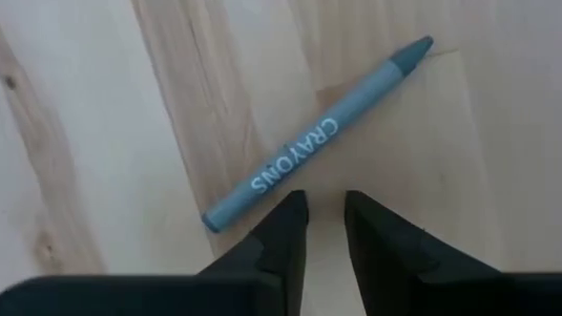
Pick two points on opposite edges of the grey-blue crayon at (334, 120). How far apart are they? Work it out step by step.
Actual size ≈ 8.5 cm
Endpoints: (206, 228), (432, 39)
Size in the image = √((432 - 206)² + (228 - 39)²) = 295 px
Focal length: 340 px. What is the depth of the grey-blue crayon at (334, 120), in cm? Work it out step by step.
Depth = focal length × actual size / size in the image = 340 × 8.5 / 295 = 9.8 cm
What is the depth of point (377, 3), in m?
0.097
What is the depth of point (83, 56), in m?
0.099
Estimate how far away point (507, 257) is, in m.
0.105
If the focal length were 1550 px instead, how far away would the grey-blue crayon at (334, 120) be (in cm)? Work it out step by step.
Depth = focal length × actual size / size in the image = 1550 × 8.5 / 295 = 44.7 cm
